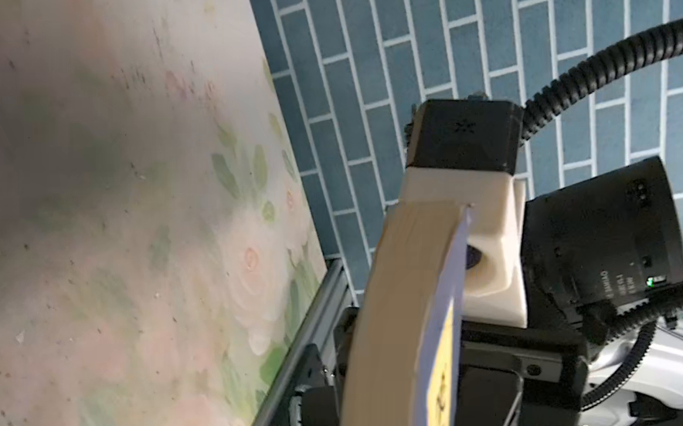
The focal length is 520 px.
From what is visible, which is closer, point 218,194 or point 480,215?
point 480,215

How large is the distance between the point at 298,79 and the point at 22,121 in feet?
1.536

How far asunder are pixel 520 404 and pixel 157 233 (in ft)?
0.962

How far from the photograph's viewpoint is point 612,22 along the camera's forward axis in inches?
25.25

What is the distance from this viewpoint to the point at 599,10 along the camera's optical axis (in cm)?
64.0

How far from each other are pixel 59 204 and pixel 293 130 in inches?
18.64

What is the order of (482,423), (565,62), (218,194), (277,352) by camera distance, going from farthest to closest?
(565,62) > (277,352) > (218,194) > (482,423)

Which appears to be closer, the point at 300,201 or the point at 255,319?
the point at 255,319

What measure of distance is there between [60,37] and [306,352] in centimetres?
36.4

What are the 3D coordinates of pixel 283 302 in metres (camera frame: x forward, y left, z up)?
(0.575, 0.064, -0.097)

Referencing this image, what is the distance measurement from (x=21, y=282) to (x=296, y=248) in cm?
38.8

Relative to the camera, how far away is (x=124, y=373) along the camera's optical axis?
322 millimetres

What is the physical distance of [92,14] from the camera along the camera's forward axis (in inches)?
15.13

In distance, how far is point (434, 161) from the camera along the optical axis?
136mm

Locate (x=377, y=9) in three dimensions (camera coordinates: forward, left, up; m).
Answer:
(0.696, -0.046, 0.221)

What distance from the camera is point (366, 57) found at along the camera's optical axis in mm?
717

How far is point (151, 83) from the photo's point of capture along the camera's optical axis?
428 millimetres

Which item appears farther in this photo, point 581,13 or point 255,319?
point 581,13

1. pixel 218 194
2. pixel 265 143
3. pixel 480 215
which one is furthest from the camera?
pixel 265 143

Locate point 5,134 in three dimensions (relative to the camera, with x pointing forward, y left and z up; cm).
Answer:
(29.1, 17.0, 3.3)

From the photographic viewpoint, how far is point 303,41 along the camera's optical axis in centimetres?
72.8

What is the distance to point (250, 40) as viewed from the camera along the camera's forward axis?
2.088 feet

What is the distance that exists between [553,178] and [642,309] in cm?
52.6
